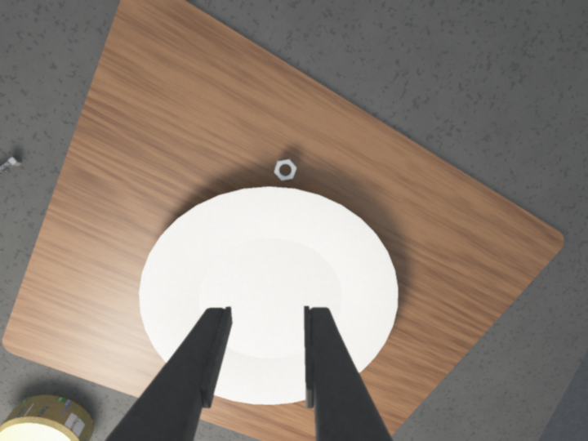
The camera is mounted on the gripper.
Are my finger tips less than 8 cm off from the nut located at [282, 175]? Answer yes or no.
no
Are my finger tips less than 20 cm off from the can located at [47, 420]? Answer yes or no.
no
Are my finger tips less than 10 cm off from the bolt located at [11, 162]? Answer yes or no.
no
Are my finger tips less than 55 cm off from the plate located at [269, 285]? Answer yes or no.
yes
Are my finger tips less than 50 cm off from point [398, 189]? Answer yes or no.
yes
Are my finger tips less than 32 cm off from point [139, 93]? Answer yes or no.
yes
